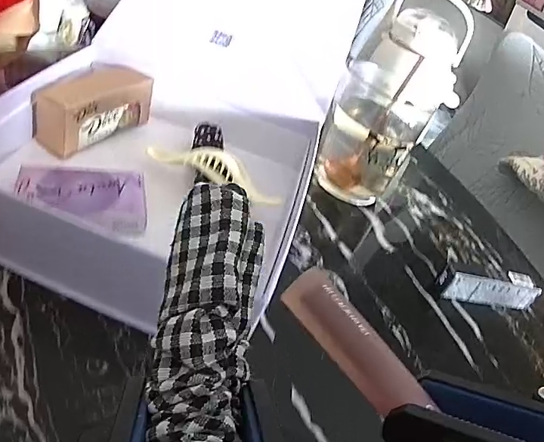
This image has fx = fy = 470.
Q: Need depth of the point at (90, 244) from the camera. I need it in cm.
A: 22 cm.
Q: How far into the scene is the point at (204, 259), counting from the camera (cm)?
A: 11 cm.
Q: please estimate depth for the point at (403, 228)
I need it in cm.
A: 42 cm.
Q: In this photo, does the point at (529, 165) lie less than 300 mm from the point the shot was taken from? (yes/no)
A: No.
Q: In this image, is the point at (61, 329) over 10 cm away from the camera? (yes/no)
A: Yes.
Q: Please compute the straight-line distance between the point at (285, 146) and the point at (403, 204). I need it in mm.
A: 136 mm.
